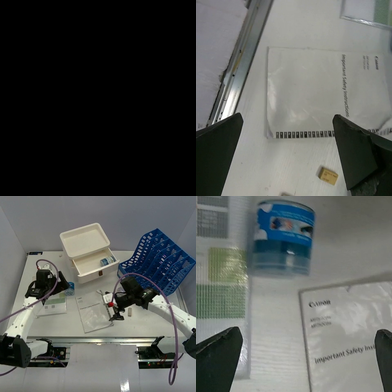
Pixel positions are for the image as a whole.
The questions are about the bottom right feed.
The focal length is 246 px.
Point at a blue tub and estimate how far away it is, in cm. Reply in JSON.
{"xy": [282, 238], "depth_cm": 24.2}
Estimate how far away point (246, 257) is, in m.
0.285
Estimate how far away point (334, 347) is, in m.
0.343
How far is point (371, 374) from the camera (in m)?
0.370
